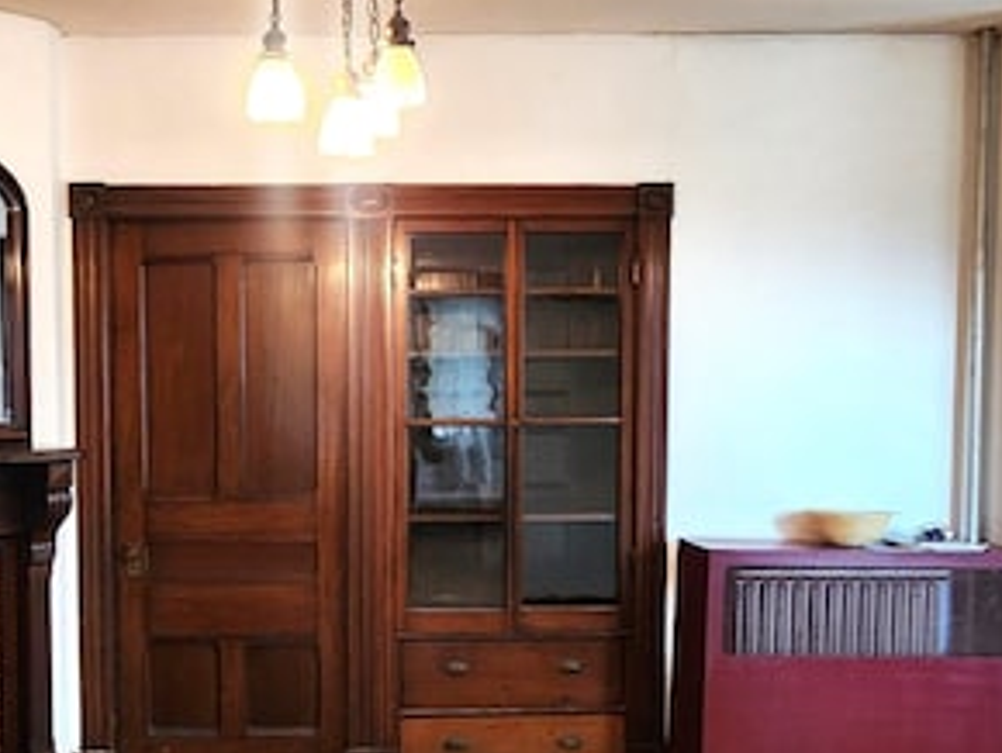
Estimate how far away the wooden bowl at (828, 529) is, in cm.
368.6
